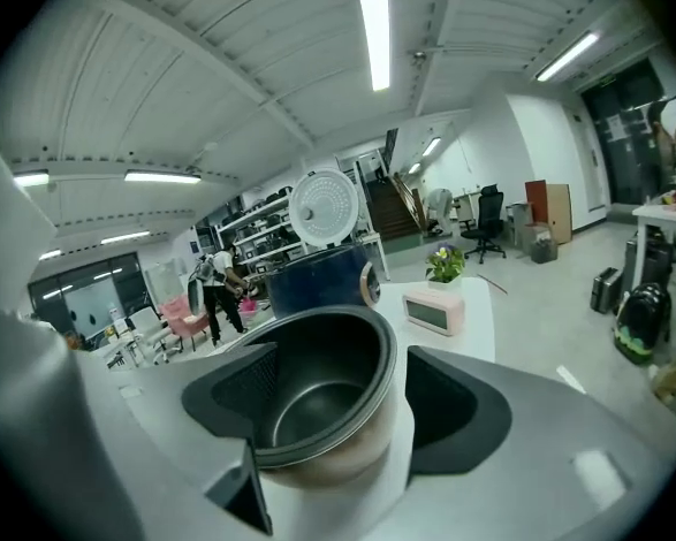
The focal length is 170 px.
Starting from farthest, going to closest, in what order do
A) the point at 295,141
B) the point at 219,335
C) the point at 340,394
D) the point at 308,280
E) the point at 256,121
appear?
1. the point at 295,141
2. the point at 219,335
3. the point at 256,121
4. the point at 308,280
5. the point at 340,394

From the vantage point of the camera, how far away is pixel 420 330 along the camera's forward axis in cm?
35.2

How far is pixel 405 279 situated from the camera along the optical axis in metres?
2.595

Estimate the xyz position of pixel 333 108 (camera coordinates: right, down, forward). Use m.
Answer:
(-0.080, -2.473, 2.056)

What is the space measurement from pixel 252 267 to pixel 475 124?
5.555 m

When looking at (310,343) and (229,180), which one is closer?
(310,343)

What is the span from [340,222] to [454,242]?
3.469m

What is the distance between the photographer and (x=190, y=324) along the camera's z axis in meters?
2.141

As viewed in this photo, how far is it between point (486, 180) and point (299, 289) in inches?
168.00

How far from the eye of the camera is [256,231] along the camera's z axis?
341.1 cm

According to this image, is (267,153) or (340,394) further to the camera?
(267,153)

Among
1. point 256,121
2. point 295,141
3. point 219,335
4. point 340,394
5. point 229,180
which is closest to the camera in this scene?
point 340,394

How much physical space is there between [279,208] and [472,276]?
3432mm

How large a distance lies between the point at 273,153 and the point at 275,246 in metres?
1.867

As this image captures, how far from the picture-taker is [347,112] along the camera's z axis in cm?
222.1

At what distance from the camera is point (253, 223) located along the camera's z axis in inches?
140.84

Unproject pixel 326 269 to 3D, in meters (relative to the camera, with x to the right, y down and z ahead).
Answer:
(-0.024, -0.001, 0.353)

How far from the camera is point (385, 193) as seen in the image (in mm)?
5442

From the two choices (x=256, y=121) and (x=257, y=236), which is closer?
(x=256, y=121)

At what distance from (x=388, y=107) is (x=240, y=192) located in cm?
366.9

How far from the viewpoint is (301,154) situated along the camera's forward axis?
2963mm

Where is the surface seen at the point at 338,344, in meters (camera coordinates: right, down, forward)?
(0.000, 0.120, 0.271)

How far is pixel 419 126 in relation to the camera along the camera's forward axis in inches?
117.96
